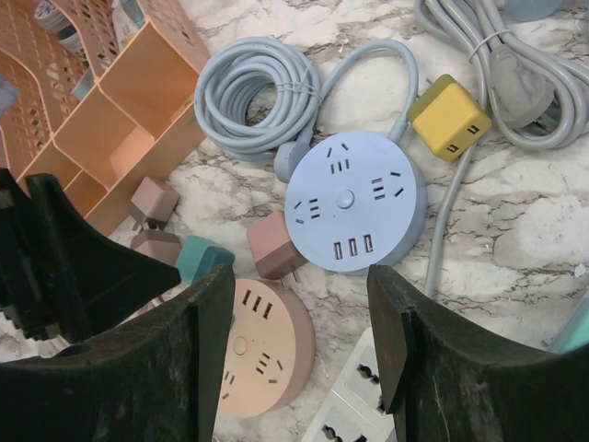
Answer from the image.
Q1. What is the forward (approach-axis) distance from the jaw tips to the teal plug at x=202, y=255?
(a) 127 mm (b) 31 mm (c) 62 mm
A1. a

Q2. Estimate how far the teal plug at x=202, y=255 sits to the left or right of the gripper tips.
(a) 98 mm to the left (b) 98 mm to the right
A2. a

